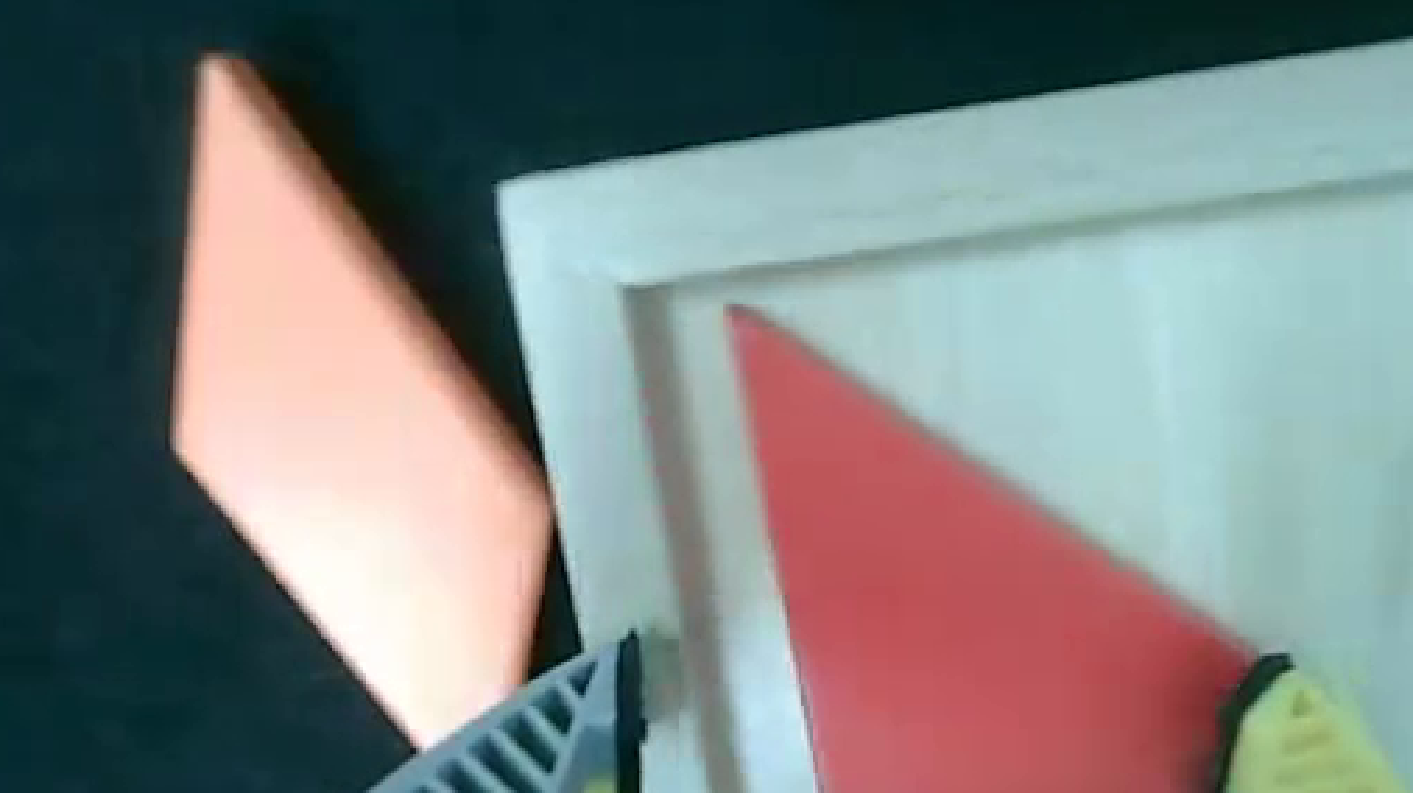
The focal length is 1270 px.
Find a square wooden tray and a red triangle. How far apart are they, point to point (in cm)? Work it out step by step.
Square wooden tray: at (1271, 316), depth ≈ 11.5 cm
Red triangle: at (1012, 699), depth ≈ 12.6 cm
Gap in the image plane ≈ 4.2 cm
Depth gap = 12.6 - 11.5 = 1.1 cm
Distance = √(gap in the image plane² + depth gap²) = √(4.2² + 1.1²) = 4.3 cm
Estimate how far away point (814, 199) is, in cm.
11.1
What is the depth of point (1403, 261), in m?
0.114
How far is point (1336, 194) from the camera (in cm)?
11.2
